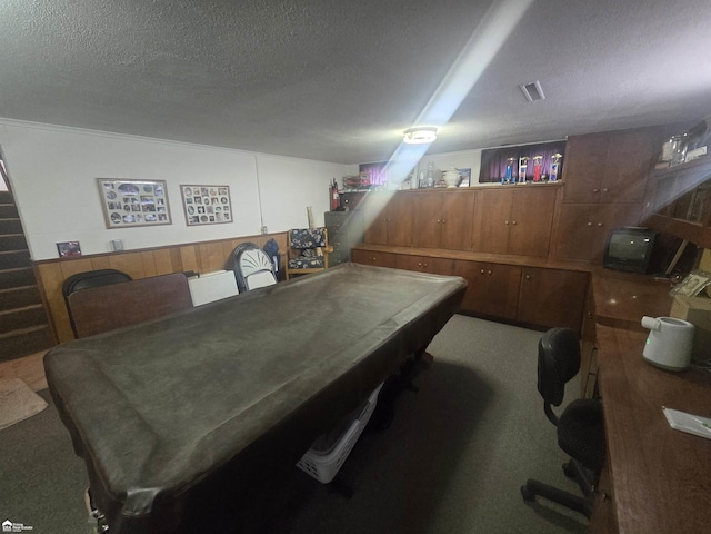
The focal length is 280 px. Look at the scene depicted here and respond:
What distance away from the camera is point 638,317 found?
1.77 meters

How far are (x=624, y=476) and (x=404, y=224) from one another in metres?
4.02

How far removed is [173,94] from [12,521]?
2485mm

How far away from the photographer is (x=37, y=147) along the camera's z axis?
2.51m

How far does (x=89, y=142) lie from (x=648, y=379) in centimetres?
452

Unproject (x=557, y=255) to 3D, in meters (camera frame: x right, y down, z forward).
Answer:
(2.46, -0.14, 3.43)

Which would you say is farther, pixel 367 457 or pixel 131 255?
pixel 131 255

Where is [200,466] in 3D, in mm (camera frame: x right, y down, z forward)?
(-408, 525, 742)

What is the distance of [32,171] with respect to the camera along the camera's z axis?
2.52 m

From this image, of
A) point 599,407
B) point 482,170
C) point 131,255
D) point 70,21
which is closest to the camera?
point 70,21

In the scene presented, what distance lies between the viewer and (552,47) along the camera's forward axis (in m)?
1.29

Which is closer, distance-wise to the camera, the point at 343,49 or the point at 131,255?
the point at 343,49

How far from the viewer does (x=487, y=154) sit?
3955 millimetres

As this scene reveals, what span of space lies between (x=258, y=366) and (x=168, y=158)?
10.5ft

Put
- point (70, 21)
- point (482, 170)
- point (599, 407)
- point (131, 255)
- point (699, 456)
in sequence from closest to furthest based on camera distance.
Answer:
point (699, 456) → point (70, 21) → point (599, 407) → point (131, 255) → point (482, 170)

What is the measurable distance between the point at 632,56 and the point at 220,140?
3.55m

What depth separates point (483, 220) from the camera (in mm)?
3867

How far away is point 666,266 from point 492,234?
1.65 metres

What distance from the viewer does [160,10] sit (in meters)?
1.05

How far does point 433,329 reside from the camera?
200cm

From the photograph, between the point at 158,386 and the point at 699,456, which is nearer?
the point at 699,456

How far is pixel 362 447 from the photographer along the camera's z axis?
1824mm

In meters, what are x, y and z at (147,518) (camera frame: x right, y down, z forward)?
(-0.48, 0.57, 0.64)
